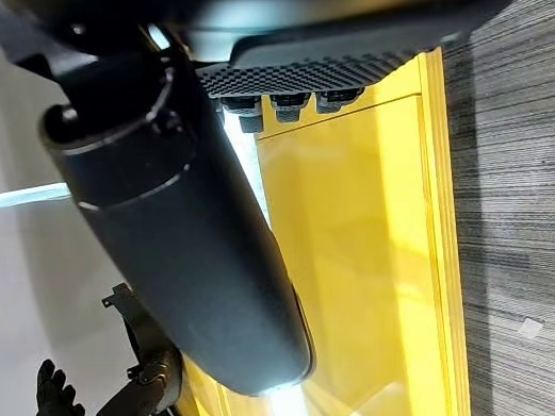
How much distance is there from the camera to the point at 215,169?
6.4cm

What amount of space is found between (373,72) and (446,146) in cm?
50.4

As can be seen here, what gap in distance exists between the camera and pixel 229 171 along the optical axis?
0.068m

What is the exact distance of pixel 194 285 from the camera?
2.84 inches

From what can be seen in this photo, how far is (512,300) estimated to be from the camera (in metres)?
0.655

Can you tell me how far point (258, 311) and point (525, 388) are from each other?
846 millimetres

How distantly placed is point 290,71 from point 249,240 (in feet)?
0.130

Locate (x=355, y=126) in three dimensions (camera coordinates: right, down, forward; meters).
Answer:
(0.136, -0.147, 0.581)

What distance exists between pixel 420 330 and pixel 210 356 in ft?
1.933

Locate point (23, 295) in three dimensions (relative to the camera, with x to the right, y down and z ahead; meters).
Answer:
(-0.551, 0.189, 0.664)

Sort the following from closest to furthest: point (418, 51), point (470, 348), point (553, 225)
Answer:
1. point (418, 51)
2. point (553, 225)
3. point (470, 348)

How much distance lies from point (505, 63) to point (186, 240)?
68.6 cm

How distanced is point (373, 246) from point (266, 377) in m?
0.550

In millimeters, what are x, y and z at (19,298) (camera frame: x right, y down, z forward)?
(-557, 195, 659)

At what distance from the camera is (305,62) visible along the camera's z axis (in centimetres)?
6.5

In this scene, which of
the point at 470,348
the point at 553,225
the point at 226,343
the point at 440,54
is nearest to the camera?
the point at 226,343

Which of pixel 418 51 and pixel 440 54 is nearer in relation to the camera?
pixel 418 51

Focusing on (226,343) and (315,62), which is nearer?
(315,62)

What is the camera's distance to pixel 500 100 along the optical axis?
0.585 meters

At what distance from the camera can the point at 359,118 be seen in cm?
57.2

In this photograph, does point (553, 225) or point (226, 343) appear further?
point (553, 225)

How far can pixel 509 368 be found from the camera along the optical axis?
69.2cm

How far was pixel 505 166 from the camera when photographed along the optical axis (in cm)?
60.6
